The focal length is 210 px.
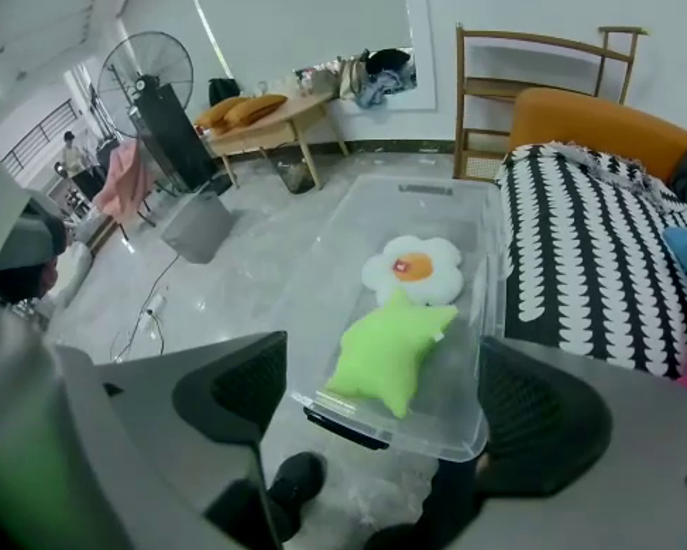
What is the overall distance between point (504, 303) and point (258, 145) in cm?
142.1

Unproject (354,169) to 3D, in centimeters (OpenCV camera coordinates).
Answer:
(5.7, -68.1, 127.2)

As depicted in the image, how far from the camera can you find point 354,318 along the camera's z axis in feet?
2.390

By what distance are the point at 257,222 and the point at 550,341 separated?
138.7 centimetres

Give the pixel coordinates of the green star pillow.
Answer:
(388, 354)

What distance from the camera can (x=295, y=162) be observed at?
3.923 feet

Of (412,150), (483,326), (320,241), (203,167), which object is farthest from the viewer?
(203,167)

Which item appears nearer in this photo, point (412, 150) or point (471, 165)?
point (471, 165)

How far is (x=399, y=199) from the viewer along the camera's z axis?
2.214 feet

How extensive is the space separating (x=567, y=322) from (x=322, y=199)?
120.2 centimetres

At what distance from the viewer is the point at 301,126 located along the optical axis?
0.997 metres

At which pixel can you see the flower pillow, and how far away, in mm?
(414, 270), 691 mm

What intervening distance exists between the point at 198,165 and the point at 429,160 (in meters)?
2.192

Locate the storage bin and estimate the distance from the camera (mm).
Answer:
[342,261], 664 mm

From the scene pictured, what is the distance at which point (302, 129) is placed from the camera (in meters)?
1.015

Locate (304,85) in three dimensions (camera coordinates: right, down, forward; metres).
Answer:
(-0.356, -1.358, 1.195)

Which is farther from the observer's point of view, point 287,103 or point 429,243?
point 287,103

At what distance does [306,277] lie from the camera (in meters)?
0.537

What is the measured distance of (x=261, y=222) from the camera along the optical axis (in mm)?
1245

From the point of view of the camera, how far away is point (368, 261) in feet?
2.542
